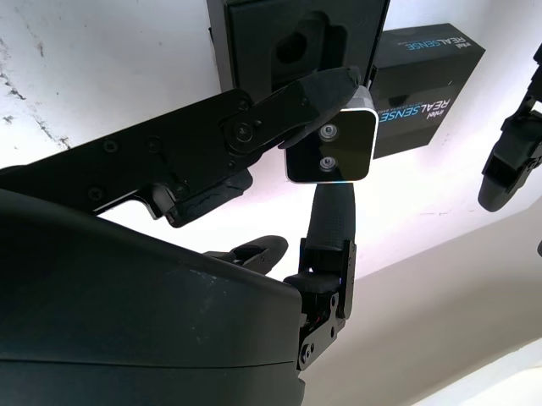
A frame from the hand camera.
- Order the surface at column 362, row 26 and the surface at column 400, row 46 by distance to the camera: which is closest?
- The surface at column 362, row 26.
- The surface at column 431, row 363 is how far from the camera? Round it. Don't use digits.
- Eighty-two centimetres.
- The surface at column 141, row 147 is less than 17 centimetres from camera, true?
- Yes.
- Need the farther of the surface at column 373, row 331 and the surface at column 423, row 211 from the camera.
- The surface at column 373, row 331.
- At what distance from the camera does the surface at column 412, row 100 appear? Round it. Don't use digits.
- Twenty-four centimetres.
